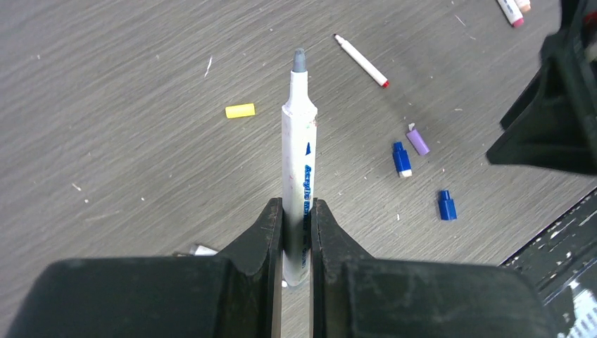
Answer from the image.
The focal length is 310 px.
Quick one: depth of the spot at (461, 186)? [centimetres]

I'd estimate 35.3 centimetres.

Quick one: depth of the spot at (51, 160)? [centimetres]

I'd estimate 31.0 centimetres.

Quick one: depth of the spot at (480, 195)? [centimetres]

I'd estimate 35.5 centimetres.

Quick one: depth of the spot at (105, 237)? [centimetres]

I'd estimate 30.8 centimetres.

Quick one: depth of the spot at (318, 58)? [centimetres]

I'd estimate 35.0 centimetres.

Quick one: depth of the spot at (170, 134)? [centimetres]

I'd estimate 32.5 centimetres.

